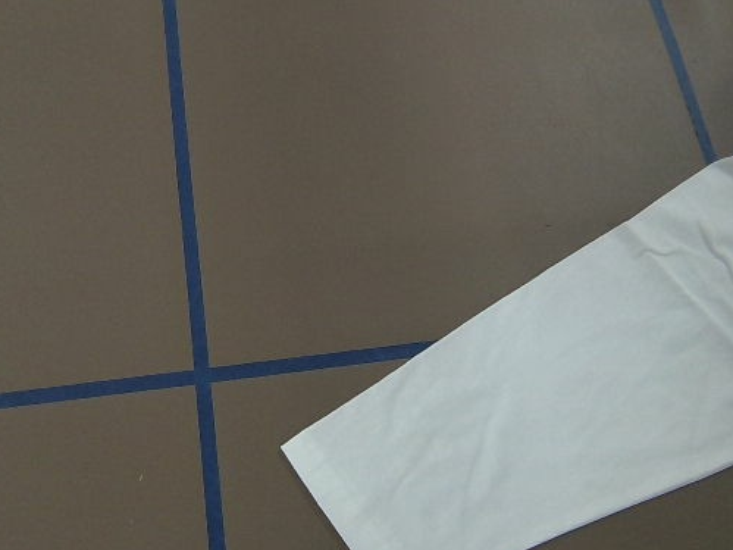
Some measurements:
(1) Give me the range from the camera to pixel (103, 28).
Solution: ~52.0 centimetres.
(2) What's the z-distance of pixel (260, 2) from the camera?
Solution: ~54.4 centimetres.
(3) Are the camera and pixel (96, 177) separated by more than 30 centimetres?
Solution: Yes.
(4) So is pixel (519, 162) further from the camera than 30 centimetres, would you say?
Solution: Yes.
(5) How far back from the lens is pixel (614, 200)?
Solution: ~52.0 centimetres.
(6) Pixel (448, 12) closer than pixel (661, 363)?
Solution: No.
